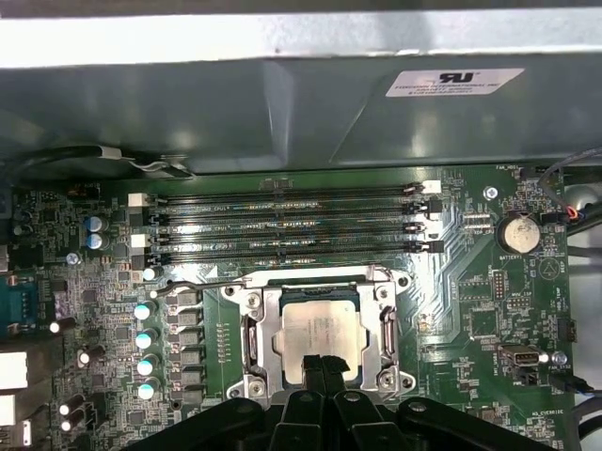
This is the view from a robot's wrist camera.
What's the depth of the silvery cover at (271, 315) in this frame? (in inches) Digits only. 7.6
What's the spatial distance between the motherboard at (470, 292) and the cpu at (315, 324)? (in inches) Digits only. 3.5
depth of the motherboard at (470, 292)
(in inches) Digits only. 8.1
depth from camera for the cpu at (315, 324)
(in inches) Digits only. 7.7
